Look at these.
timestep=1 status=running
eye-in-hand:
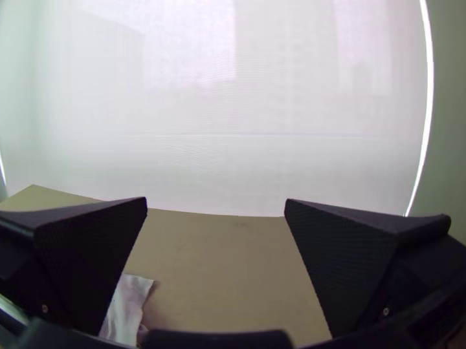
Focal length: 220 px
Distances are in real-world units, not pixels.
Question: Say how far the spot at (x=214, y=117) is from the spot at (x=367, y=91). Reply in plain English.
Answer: From the spot at (x=214, y=117) to the spot at (x=367, y=91) it is 41.0 cm.

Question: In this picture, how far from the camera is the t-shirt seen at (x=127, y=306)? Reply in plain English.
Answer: The image puts the t-shirt seen at (x=127, y=306) at a depth of 29.4 cm.

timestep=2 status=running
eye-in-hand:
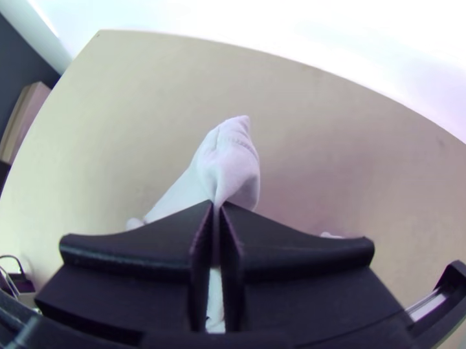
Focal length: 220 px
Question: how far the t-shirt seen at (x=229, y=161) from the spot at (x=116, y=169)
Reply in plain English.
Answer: From the t-shirt seen at (x=229, y=161) to the spot at (x=116, y=169) it is 29.5 cm.

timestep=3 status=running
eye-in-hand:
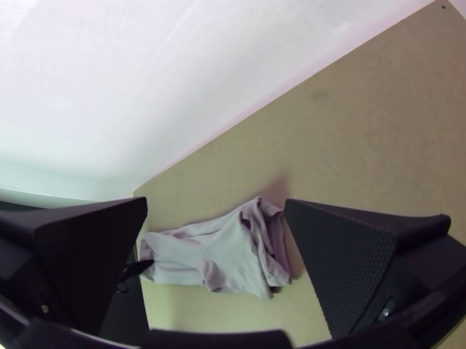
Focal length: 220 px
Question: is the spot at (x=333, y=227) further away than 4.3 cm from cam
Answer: yep

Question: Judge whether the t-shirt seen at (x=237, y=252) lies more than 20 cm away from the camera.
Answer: yep

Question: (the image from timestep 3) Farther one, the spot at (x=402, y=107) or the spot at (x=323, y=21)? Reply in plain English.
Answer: From the camera's viewpoint, the farther of the spot at (x=402, y=107) and the spot at (x=323, y=21) is the spot at (x=323, y=21).

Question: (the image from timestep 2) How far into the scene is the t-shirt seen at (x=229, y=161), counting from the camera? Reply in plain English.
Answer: The t-shirt seen at (x=229, y=161) sits 10.9 cm from the camera.

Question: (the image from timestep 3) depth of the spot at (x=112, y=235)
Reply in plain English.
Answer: The spot at (x=112, y=235) sits 7.4 cm from the camera.

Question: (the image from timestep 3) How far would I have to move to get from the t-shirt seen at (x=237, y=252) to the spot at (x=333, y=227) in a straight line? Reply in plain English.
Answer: The t-shirt seen at (x=237, y=252) and the spot at (x=333, y=227) sit about 37.5 cm from each other.

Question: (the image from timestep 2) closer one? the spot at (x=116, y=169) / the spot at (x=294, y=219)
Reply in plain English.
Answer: Out of the spot at (x=116, y=169) and the spot at (x=294, y=219), closest to the camera is the spot at (x=294, y=219).

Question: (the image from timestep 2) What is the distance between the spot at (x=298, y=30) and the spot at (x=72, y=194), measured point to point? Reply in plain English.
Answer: The spot at (x=298, y=30) and the spot at (x=72, y=194) are 50.3 cm apart.

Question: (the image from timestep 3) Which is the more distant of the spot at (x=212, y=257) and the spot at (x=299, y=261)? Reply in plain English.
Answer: In terms of distance to the camera, between the spot at (x=212, y=257) and the spot at (x=299, y=261) the larger belongs to the spot at (x=212, y=257).

